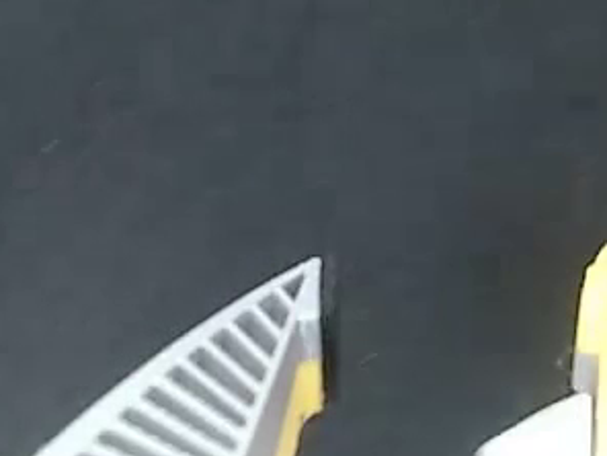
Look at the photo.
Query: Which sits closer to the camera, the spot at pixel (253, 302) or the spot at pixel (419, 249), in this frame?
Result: the spot at pixel (253, 302)
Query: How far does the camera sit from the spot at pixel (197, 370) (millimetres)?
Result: 106 millimeters
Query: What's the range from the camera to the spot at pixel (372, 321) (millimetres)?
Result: 199 millimeters
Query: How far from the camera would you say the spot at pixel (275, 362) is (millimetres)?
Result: 107 millimeters
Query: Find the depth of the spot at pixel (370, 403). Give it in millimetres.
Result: 199 millimeters
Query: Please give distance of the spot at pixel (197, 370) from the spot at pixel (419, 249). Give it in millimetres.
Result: 101 millimeters
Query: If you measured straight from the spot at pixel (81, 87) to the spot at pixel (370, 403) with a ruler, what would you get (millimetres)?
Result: 90 millimeters
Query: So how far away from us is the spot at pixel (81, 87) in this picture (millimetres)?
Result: 200 millimeters
